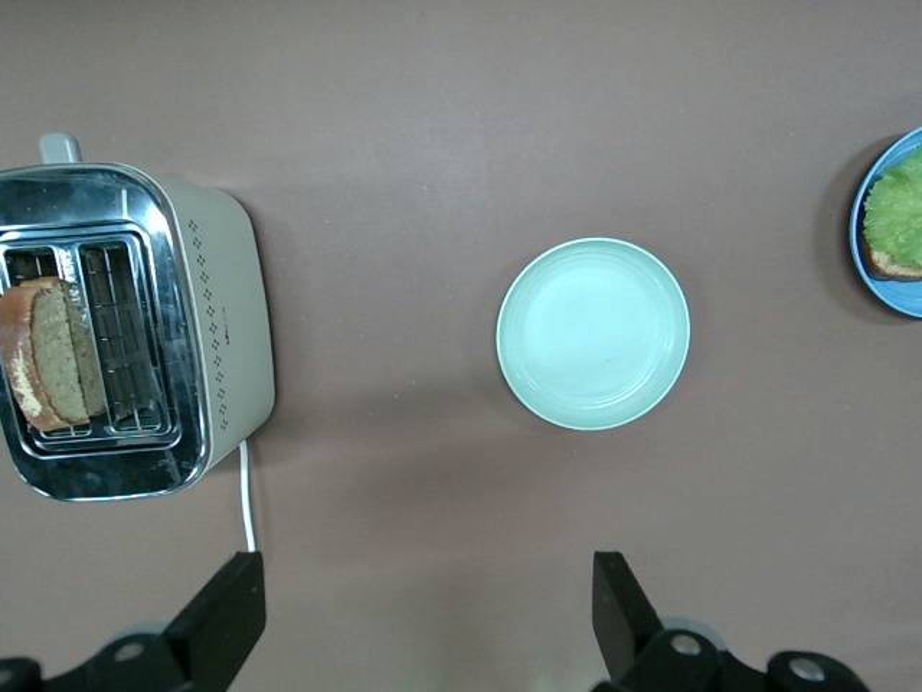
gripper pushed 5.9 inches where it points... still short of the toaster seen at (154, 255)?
Yes.
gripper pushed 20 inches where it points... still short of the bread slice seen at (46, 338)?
No.
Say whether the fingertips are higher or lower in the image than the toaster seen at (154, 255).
Lower.
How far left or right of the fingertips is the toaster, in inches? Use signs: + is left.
8.3
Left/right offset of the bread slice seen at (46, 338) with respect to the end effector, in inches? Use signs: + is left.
10.7
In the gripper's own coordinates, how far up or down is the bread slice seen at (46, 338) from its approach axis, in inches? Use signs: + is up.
2.1
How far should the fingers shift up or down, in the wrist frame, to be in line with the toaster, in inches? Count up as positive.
4.3
